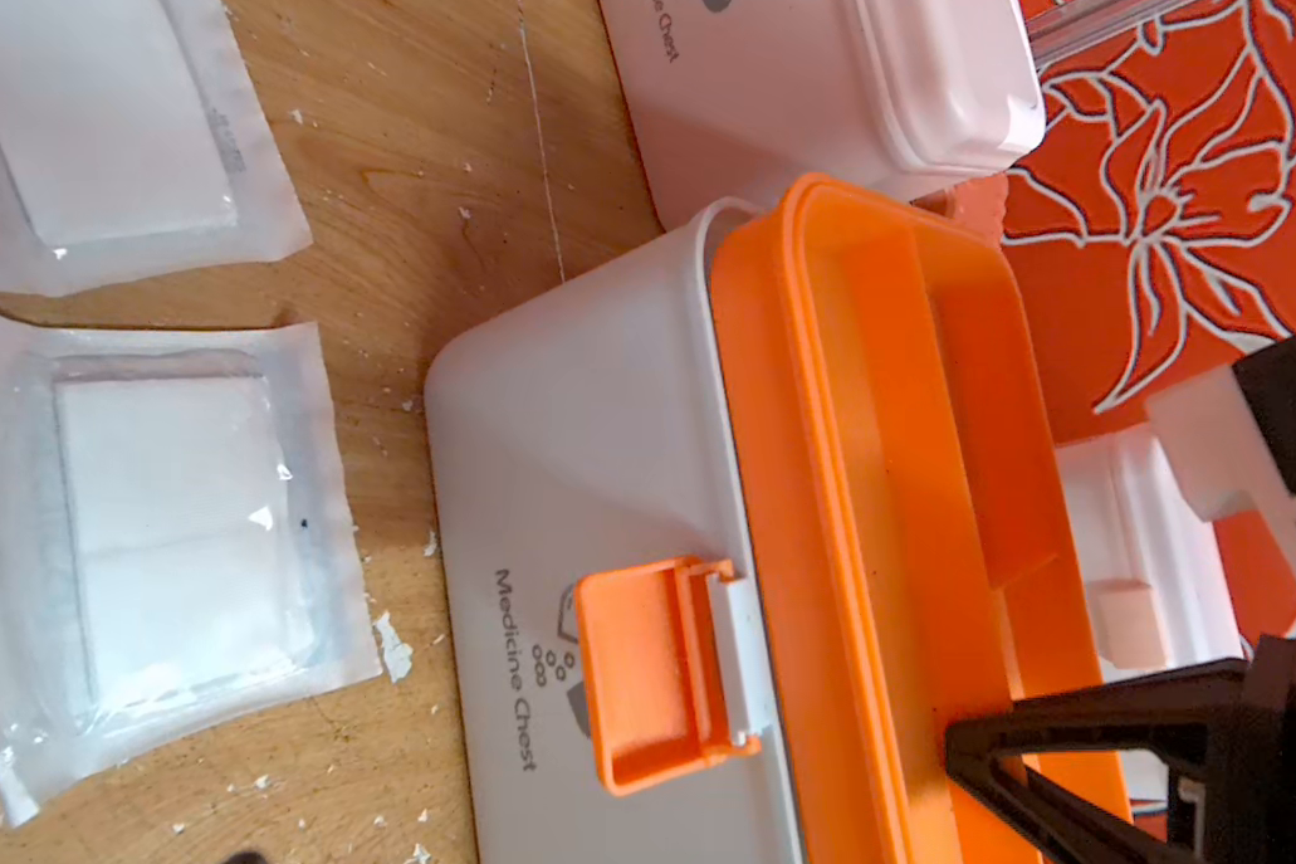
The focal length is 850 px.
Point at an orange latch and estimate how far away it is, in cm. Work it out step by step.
Pixel: (658, 713)
Edges: (586, 686), (720, 666)
Span in the image = √((720 − 586)² + (686 − 666)²) = 135 px
True span ≈ 3.2 cm
Distance from the camera = focal length × true span / span in the image = 850 × 3.2 / 135 = 20.1 cm
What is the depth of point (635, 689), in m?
0.187
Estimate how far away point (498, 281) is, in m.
0.323
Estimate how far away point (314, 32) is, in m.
0.279
